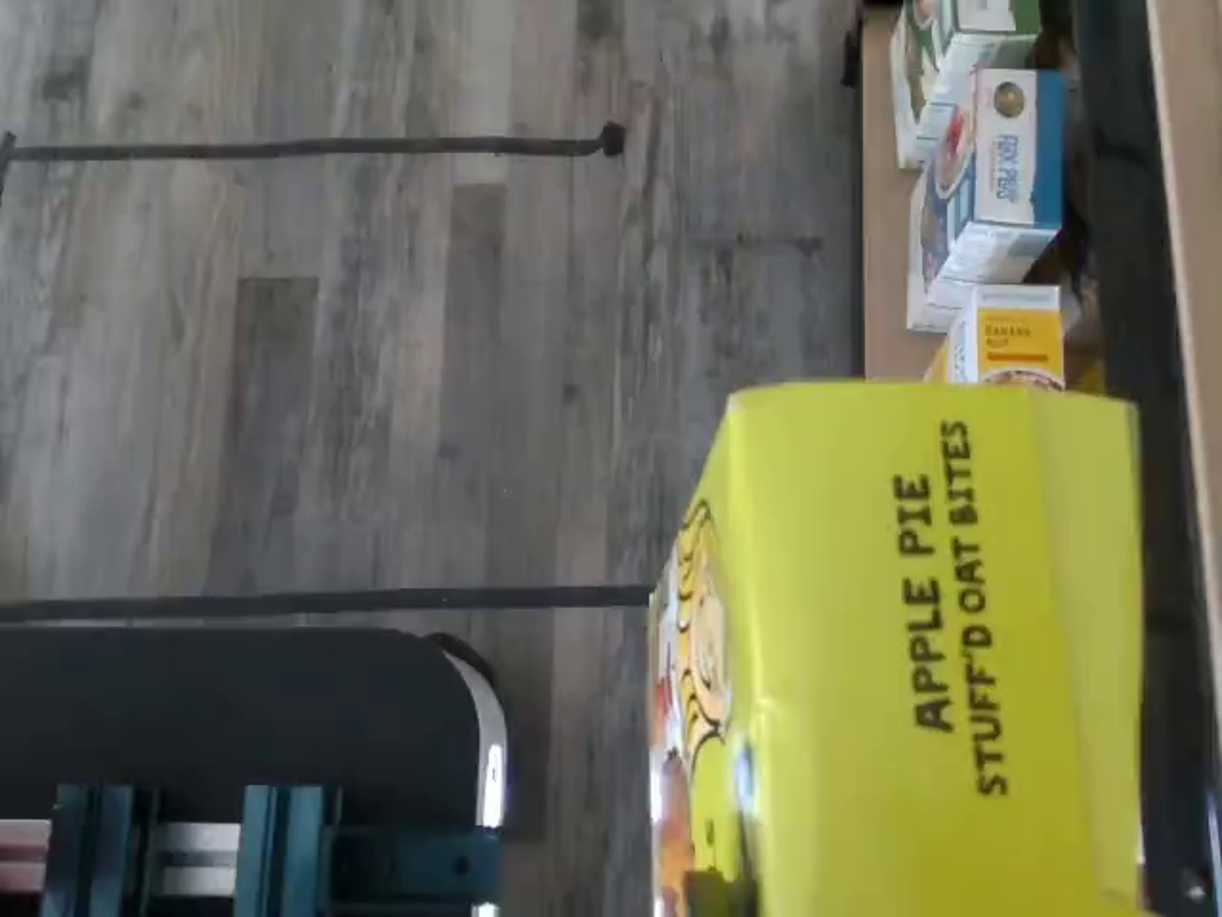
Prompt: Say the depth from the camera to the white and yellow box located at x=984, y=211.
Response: Roughly 32.3 inches

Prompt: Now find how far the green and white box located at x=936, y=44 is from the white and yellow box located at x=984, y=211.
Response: Roughly 6.6 inches

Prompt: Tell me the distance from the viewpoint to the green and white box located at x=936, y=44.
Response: Roughly 35.4 inches

